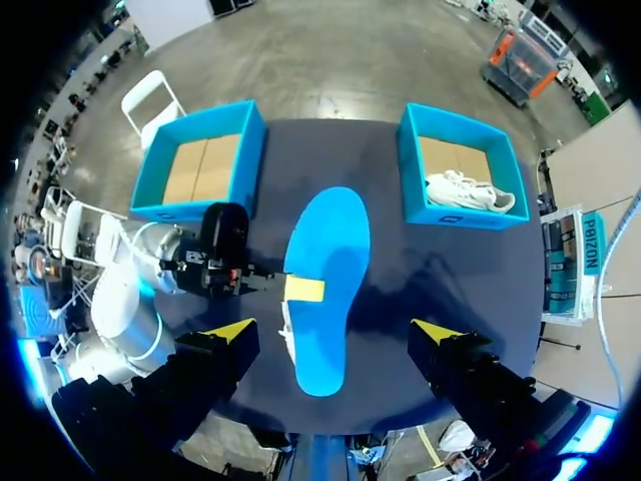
Need depth of the point at (272, 154) from the camera. [centimetres] Just the number. -> 55.6
How much further away from here is the point at (395, 96) than the point at (178, 145)? [centimetres] Just the number. -> 94.3
how far is it the point at (397, 302) to the point at (329, 115)
[centimetres] Just the number. -> 151.0
Work out how far the point at (329, 115) is from the camera's viewpoint. [centimetres] Just the number. -> 144.0
Find the depth of the point at (182, 114). [centimetres] Just the number. -> 109.3
What's the z-distance of the point at (397, 302) from the camera? [centimetres] Just the number. -> 51.2
Estimate depth: the point at (184, 142). [centimetres] Just the number. -> 54.9
